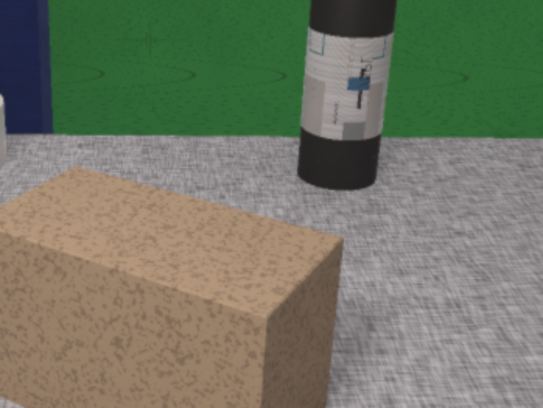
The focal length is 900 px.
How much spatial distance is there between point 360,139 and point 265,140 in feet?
0.397

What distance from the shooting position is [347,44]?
62.9cm

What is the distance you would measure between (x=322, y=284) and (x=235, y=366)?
0.193 feet

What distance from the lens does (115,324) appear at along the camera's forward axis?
1.220 ft

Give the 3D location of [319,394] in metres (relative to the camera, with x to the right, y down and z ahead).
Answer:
(0.022, 0.088, 0.423)

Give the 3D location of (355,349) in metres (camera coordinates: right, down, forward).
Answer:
(0.044, 0.077, 0.487)

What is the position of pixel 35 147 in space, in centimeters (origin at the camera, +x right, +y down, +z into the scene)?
(-19.3, -4.6, 71.7)

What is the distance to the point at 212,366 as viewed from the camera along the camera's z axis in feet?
1.169

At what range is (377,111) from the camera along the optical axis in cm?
65.9

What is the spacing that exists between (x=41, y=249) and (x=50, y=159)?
333 mm

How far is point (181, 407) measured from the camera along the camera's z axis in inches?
14.65

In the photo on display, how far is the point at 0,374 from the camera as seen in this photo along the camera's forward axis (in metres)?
0.418

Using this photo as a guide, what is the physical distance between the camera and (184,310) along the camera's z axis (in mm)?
352

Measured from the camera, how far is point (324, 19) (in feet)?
2.065

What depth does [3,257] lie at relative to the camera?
0.388 m
